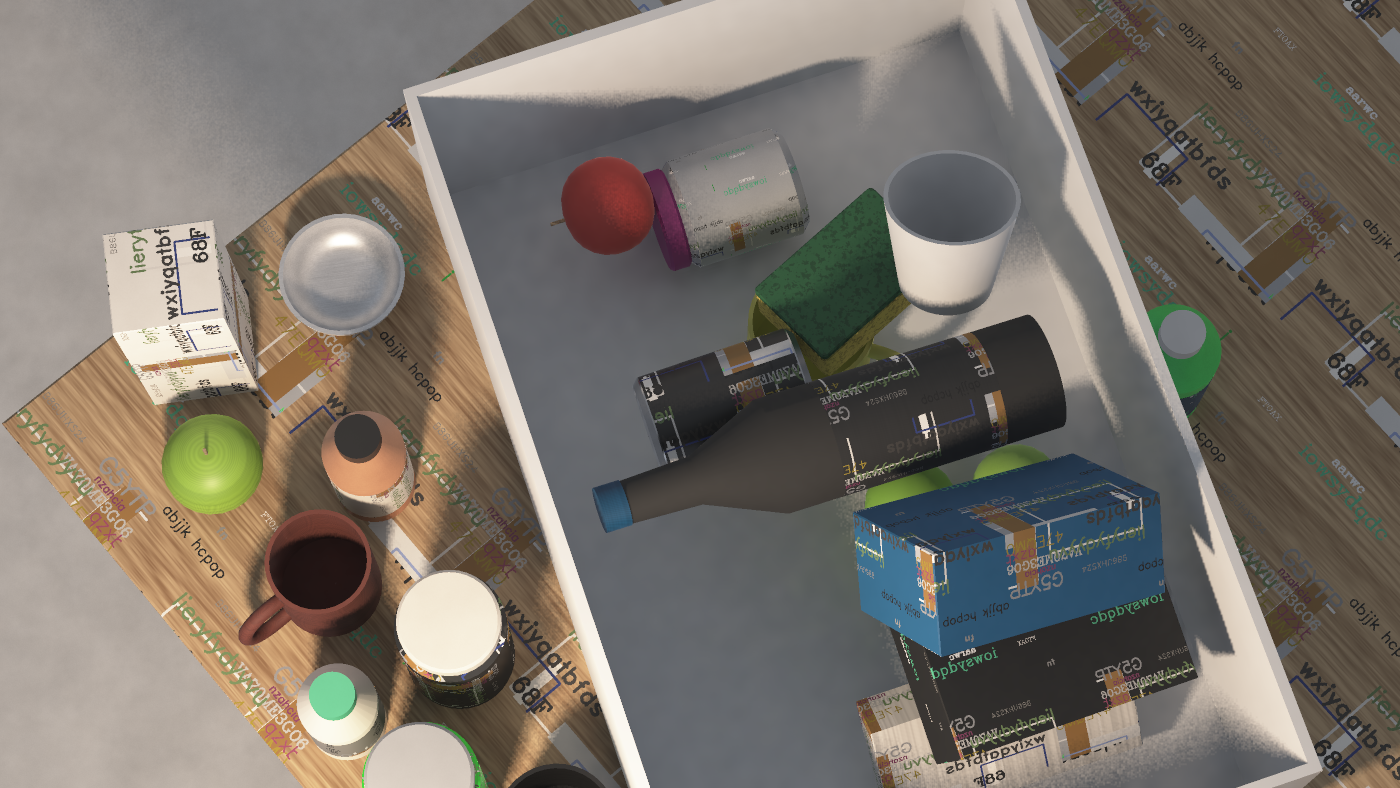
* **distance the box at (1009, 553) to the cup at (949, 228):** 0.27m.
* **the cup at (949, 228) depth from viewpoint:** 2.35m.
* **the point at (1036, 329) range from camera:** 2.28m.
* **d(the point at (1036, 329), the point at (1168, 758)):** 0.33m.
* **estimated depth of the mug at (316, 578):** 2.45m.
